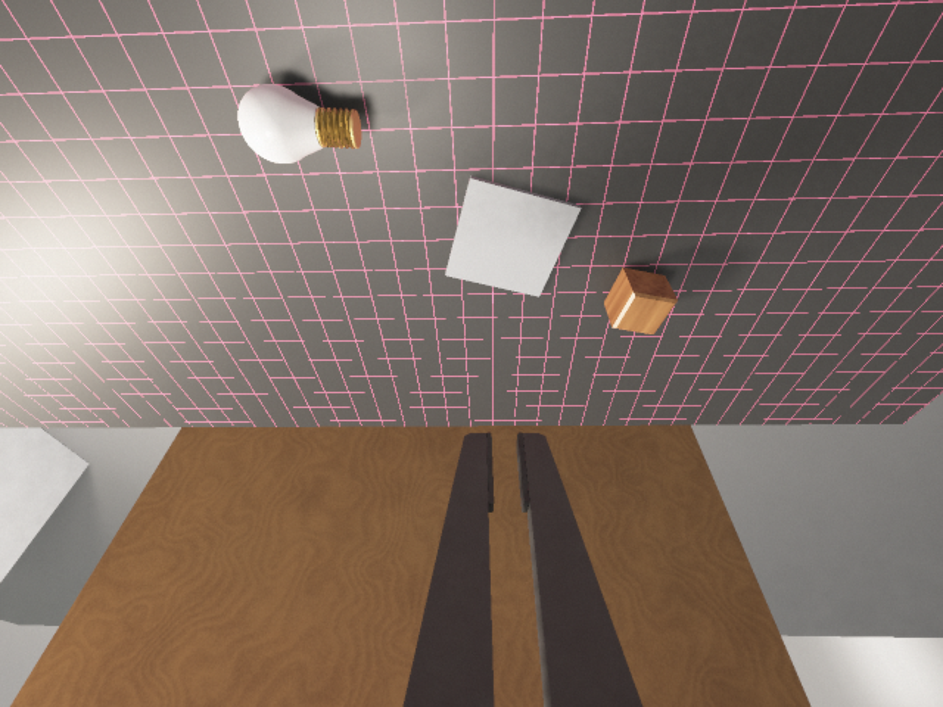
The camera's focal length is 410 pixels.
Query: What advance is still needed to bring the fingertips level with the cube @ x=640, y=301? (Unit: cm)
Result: 9.0 centimetres.
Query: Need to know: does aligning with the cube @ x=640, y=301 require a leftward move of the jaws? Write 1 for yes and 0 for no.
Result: 0
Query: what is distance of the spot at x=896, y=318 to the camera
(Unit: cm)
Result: 23.7 centimetres.
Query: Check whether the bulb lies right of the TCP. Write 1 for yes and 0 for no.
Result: 0
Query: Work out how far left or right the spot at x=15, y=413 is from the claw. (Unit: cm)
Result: Left: 36.4 centimetres.
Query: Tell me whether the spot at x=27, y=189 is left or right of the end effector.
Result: Left.
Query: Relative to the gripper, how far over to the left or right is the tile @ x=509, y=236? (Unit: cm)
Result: Right: 0.8 centimetres.
